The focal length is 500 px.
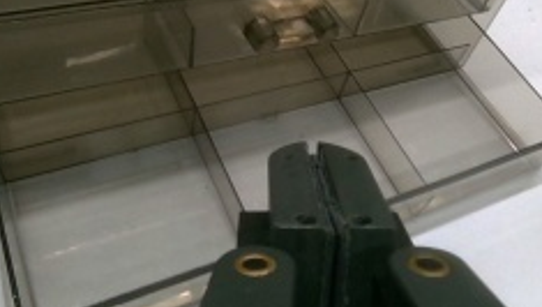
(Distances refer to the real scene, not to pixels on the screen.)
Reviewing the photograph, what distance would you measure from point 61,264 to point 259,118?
101mm

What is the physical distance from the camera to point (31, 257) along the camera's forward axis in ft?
0.55

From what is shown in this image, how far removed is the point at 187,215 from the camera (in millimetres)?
187

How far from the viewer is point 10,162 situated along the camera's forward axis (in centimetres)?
17.6

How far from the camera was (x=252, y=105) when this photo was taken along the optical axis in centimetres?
21.5

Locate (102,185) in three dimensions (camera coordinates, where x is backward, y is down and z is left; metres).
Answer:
(-0.188, 0.012, 0.064)

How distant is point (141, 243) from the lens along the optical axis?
0.583ft

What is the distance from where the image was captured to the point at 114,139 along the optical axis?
0.629ft

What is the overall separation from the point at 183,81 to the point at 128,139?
3.1cm

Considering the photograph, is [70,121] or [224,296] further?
[70,121]

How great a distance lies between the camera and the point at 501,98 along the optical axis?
248 mm

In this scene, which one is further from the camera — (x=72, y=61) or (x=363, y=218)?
(x=72, y=61)

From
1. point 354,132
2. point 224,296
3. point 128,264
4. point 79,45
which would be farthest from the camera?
point 354,132

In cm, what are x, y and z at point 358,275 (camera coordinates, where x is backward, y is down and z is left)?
(-7.8, 1.9, -1.3)

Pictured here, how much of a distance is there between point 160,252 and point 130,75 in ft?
0.21

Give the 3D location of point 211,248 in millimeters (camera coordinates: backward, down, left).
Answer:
(-182, 34, 22)

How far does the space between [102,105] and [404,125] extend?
136mm

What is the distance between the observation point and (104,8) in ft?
0.48

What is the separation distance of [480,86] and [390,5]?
0.09 metres

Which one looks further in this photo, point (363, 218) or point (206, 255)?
point (206, 255)

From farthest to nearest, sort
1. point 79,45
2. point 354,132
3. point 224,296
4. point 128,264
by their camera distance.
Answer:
point 354,132, point 128,264, point 79,45, point 224,296

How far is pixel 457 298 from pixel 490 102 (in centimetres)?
21.5

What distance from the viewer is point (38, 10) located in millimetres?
137
